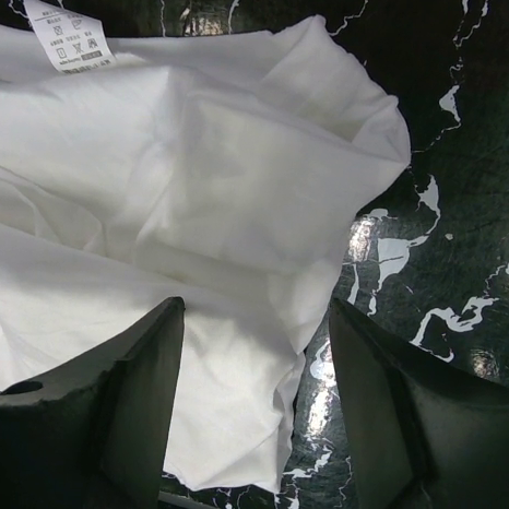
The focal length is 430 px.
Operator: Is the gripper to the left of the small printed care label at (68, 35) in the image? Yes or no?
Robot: No.
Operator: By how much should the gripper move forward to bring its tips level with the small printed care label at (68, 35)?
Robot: Roughly 6.9cm.
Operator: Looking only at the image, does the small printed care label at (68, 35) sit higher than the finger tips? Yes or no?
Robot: Yes.
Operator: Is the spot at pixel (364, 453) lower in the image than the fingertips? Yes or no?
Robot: Yes.
